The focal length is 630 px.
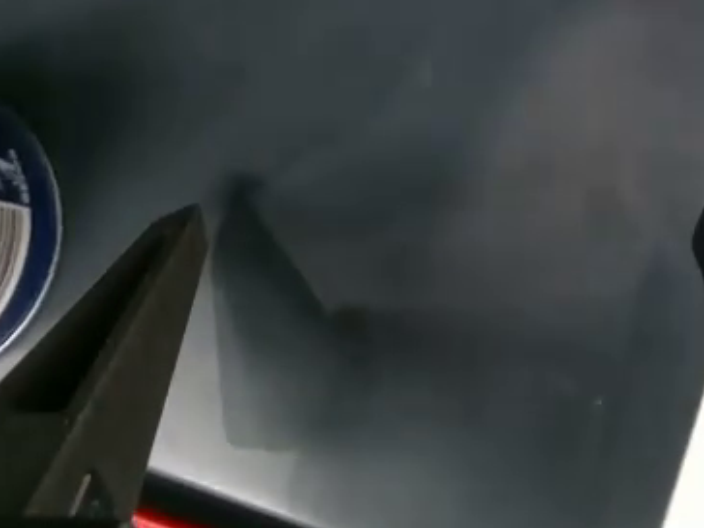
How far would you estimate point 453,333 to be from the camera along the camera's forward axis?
13.3 centimetres

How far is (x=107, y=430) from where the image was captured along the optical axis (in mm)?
83

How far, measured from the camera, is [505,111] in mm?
135

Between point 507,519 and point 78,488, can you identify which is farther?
point 507,519

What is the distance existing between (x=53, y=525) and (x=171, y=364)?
0.044 m

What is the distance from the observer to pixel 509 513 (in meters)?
0.130

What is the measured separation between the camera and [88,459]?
78mm

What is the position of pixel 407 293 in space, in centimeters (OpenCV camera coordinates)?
(1.2, 0.6, 13.4)

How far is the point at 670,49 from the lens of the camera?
0.435 ft

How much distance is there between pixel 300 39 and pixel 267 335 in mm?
65

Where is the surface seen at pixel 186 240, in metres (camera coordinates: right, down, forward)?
(-0.029, -0.004, 0.114)

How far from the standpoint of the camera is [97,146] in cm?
14.5

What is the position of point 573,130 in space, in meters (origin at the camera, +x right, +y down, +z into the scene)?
(0.048, -0.029, 0.133)

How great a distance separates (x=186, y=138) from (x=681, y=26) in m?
0.111

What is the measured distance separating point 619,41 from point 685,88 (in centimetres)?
1.7

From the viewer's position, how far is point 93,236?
145 millimetres

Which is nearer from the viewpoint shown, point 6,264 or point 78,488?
point 78,488

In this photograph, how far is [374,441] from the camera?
13.4 cm

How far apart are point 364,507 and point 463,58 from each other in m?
0.098

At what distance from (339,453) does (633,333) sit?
2.62 inches
